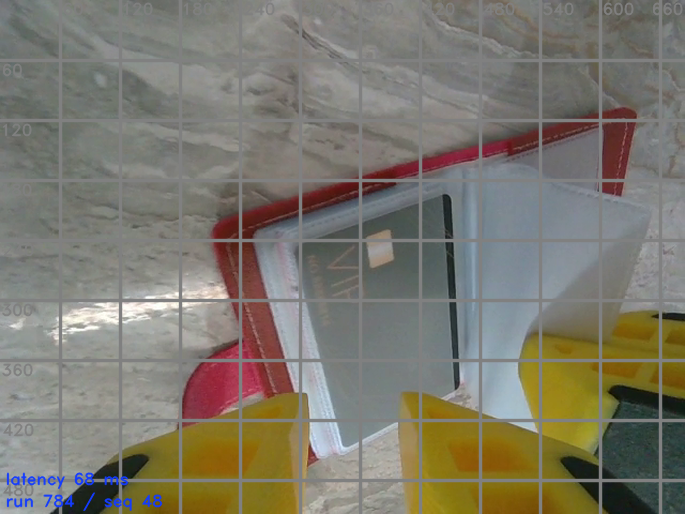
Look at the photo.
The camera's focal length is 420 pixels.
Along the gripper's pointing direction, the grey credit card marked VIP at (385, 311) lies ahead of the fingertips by 5.1 cm.
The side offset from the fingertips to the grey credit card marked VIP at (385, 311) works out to 1.1 cm right.
